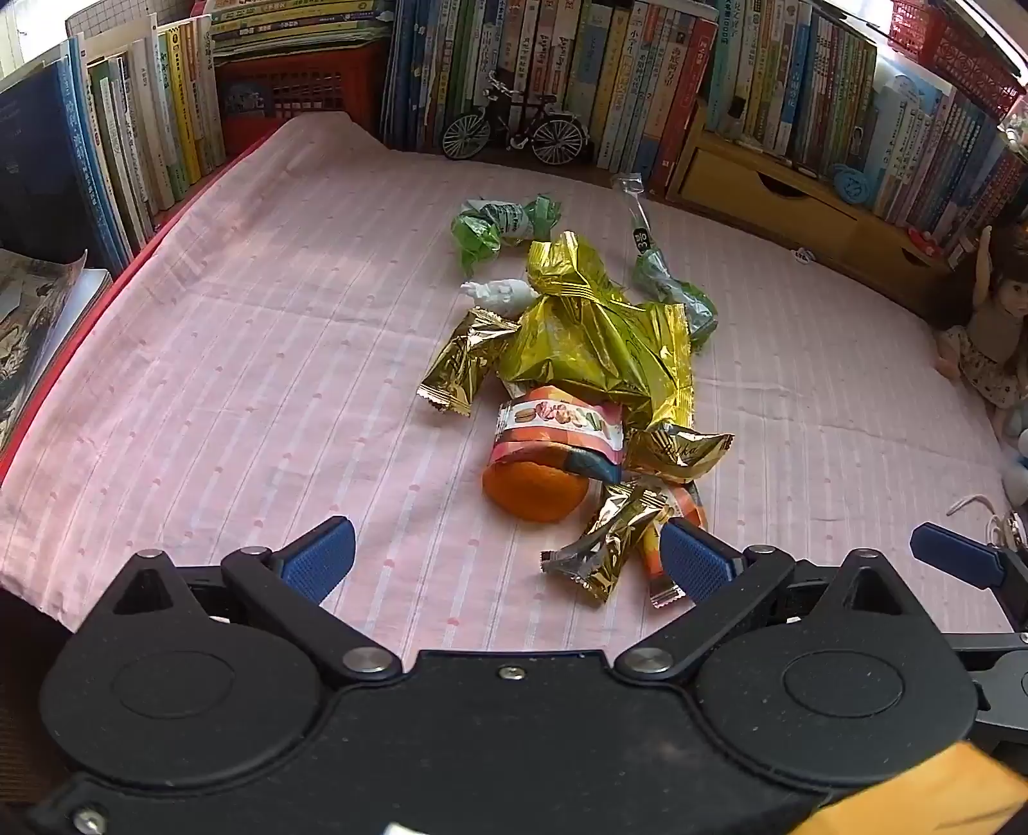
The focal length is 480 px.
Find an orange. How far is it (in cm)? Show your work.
Pixel: (533, 491)
Edges: (481, 477), (577, 504)
Size in the image = √((577 − 481)² + (504 − 477)²) = 100 px
Actual size ≈ 6.0 cm
Distance from the camera = focal length × actual size ÷ size in the image = 480 × 6.0 ÷ 100 = 28.8 cm
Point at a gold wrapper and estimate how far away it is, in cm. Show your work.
Pixel: (455, 375)
Edges: (439, 409), (493, 313)
Size in the image = √((493 − 439)² + (409 − 313)²) = 110 px
Actual size ≈ 7.5 cm
Distance from the camera = focal length × actual size ÷ size in the image = 480 × 7.5 ÷ 110 = 32.7 cm
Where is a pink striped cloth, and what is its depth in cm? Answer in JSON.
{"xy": [241, 401], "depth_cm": 30.6}
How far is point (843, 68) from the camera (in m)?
0.365
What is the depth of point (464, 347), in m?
0.309
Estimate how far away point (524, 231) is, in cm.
40.1
